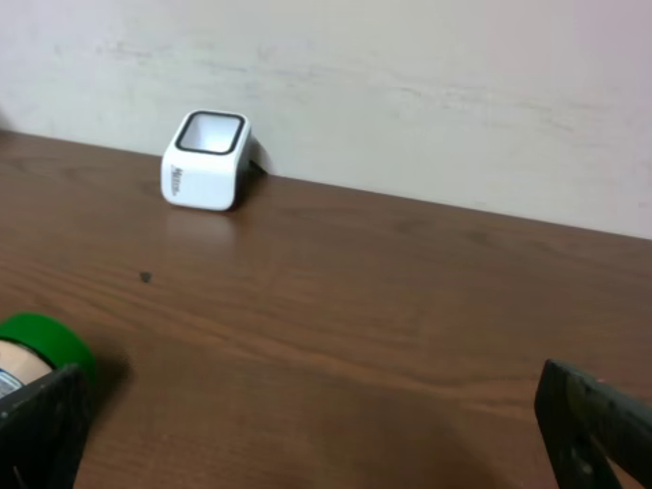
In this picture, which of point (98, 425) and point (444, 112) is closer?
point (98, 425)

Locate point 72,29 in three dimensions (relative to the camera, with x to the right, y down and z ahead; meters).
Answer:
(-0.342, -0.291, 0.576)

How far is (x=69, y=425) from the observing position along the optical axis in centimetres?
8.8

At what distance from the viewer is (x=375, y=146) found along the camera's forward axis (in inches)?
22.60

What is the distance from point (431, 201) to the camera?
596mm

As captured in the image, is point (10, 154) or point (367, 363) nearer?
point (367, 363)

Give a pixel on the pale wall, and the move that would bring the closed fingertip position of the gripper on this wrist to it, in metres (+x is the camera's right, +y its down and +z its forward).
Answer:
[491, 82], offset (0.194, -0.222, 0.418)

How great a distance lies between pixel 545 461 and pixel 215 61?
54.4 centimetres

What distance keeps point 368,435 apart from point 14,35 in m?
0.699

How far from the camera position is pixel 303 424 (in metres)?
0.281

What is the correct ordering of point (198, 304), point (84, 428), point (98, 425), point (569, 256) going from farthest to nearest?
point (569, 256) → point (198, 304) → point (98, 425) → point (84, 428)

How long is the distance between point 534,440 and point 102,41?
2.158 feet

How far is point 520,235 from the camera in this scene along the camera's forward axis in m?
0.540

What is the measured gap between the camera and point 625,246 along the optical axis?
54.4cm

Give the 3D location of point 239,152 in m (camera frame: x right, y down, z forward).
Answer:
(-0.099, -0.105, 0.501)

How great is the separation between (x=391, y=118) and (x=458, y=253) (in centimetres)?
19.0

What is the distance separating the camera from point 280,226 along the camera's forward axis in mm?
500

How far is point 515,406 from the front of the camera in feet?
1.027
